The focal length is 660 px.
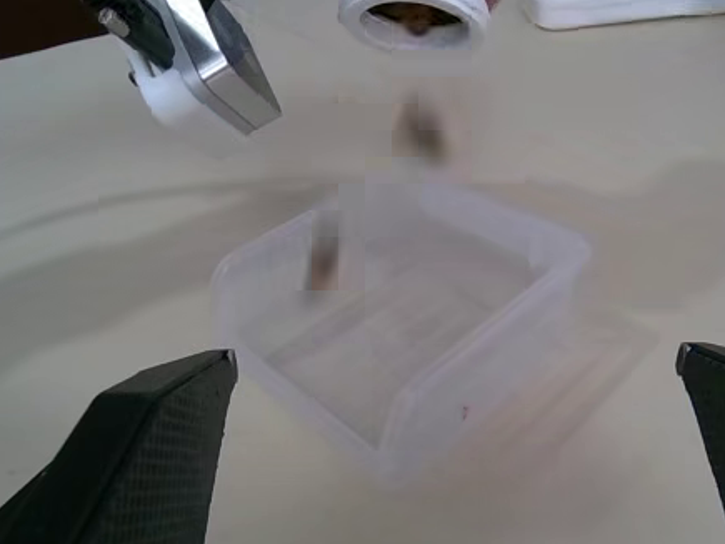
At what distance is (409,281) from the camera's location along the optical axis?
28.3cm

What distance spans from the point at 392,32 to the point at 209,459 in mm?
158

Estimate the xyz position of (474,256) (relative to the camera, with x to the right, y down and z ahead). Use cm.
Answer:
(4.9, -0.7, 28.9)

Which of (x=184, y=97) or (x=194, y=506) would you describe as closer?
(x=194, y=506)

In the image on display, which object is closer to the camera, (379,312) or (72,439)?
(72,439)

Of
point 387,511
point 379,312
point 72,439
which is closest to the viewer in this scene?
point 72,439

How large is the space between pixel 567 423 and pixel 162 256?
0.668 ft

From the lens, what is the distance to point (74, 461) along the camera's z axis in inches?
2.59

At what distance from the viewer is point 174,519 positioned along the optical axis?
0.248ft

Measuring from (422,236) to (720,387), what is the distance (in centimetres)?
22.2

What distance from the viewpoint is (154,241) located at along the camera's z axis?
333 millimetres

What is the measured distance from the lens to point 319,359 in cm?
24.9

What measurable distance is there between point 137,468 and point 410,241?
0.244 meters

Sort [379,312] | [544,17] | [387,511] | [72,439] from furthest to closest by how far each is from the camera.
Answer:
[544,17], [379,312], [387,511], [72,439]

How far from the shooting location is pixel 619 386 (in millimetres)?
221

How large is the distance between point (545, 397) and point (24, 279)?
9.75 inches

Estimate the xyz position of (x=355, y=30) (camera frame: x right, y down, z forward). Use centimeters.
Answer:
(-0.2, -7.3, 20.6)

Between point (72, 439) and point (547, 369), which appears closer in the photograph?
point (72, 439)

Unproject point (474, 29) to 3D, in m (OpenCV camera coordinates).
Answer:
(0.033, -0.071, 0.197)

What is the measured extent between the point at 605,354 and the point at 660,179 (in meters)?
0.133

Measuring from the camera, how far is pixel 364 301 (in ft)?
0.906

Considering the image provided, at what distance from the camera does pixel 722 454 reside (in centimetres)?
8.7

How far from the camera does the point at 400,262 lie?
294 millimetres
